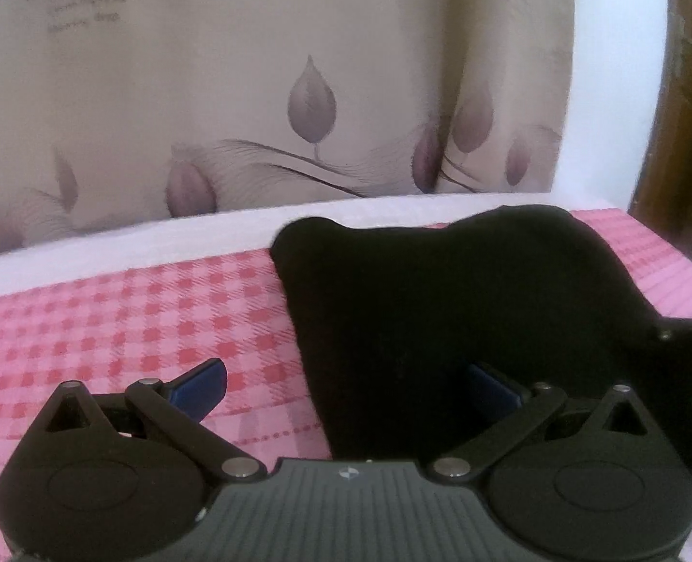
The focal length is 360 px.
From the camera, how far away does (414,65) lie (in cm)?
34.1

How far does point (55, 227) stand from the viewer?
0.940 ft

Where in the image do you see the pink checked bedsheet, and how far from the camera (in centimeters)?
(110, 321), 22.3 centimeters

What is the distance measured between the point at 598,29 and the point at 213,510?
2.318ft

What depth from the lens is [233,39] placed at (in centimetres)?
26.8

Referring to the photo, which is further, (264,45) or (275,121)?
(275,121)

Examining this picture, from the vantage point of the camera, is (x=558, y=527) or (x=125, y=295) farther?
(x=125, y=295)

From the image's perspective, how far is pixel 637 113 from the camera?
20.09 inches

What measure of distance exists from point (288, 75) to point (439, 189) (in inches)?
9.07

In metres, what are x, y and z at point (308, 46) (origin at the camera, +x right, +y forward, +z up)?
(-0.037, 0.296, 0.226)

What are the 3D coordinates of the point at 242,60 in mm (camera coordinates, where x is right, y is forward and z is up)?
(-97, 283, 205)

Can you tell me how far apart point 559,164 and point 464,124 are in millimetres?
252

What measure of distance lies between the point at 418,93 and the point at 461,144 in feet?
0.255

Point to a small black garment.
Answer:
(449, 321)

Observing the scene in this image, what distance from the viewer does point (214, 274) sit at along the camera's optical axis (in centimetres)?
27.6

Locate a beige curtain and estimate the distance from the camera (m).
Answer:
[256,98], 0.312 m

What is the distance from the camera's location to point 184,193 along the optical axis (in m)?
0.339

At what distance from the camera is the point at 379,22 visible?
0.301 m

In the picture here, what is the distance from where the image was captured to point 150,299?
0.808 ft

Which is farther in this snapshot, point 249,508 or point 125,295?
point 125,295
